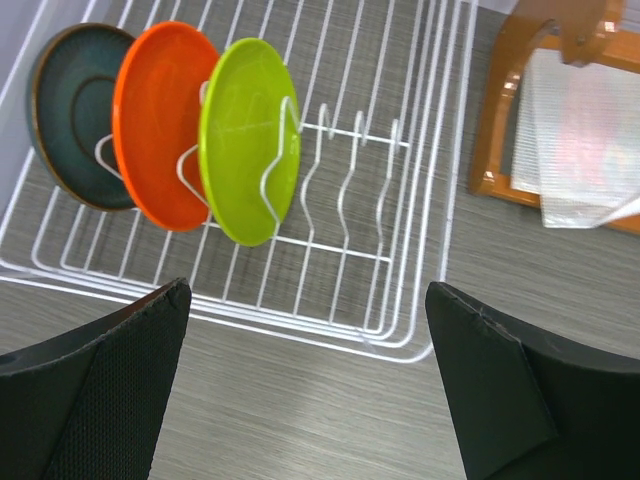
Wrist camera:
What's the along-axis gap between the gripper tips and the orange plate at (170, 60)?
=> 18.8 cm
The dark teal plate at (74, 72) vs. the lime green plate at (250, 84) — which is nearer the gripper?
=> the lime green plate
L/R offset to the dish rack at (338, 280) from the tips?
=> right: 2.0 cm
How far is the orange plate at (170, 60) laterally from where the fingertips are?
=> left: 9.9 cm
